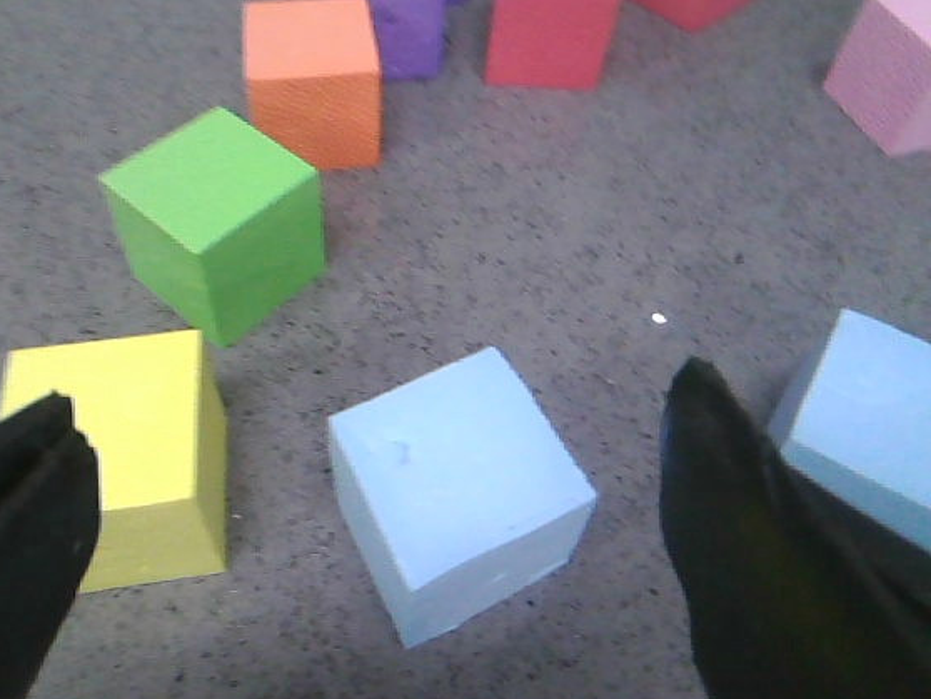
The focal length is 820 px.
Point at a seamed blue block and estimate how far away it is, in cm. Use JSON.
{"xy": [456, 487], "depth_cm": 23.8}
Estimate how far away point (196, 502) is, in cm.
23.7
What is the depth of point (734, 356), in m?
0.34
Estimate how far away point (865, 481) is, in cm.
23.6
